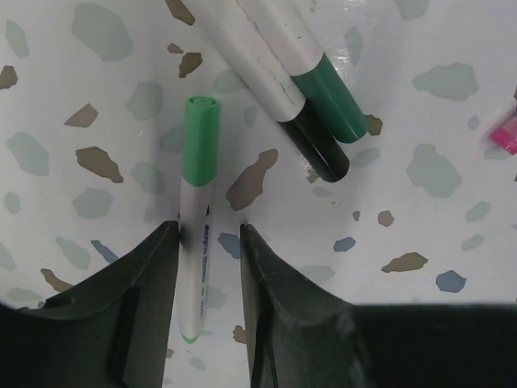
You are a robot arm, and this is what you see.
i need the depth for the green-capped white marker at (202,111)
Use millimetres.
Estimated at 117 mm.

